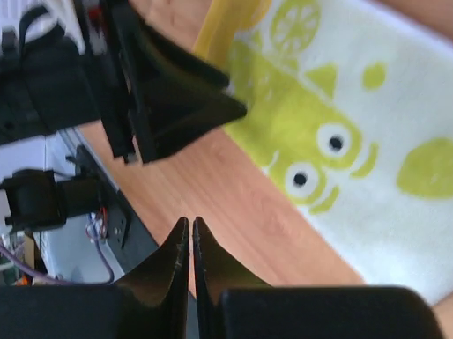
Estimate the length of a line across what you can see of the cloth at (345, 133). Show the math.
Physical span ≈ 12.8 cm
Edges: (303, 214), (407, 19)
Span in pixels = √((407 - 303)² + (214 - 19)²) = 221 px
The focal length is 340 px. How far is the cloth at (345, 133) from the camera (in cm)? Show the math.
Distance = focal length · physical span / span in pixels = 340 · 12.8 / 221 = 19.7 cm
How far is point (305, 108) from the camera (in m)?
0.219
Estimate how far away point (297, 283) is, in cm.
26.9
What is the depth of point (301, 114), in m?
0.222
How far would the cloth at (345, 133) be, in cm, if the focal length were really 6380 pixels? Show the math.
Distance = focal length · physical span / span in pixels = 6380 · 12.8 / 221 = 369.5 cm
